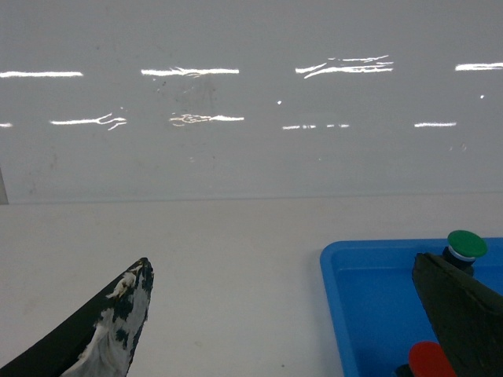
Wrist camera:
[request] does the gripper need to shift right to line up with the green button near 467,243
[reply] yes
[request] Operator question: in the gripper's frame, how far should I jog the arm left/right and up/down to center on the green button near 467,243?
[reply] It's 22 centimeters to the right and 15 centimeters down in the gripper's frame.
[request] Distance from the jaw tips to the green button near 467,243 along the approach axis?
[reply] Estimated 20 centimeters.
